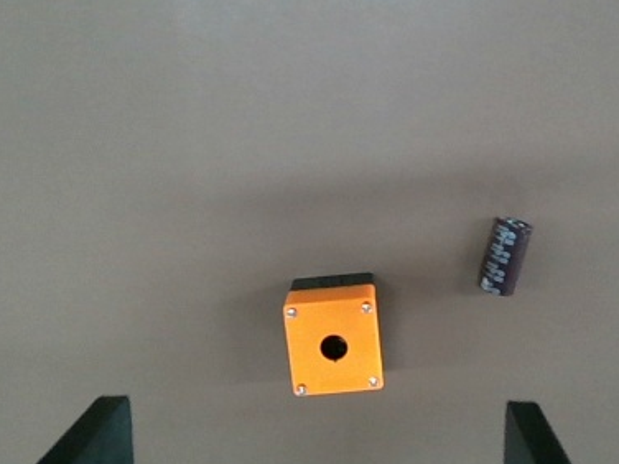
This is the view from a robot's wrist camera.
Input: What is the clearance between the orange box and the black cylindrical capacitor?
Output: About 8.8 centimeters.
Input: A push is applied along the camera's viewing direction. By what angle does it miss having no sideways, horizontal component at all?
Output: About 17°.
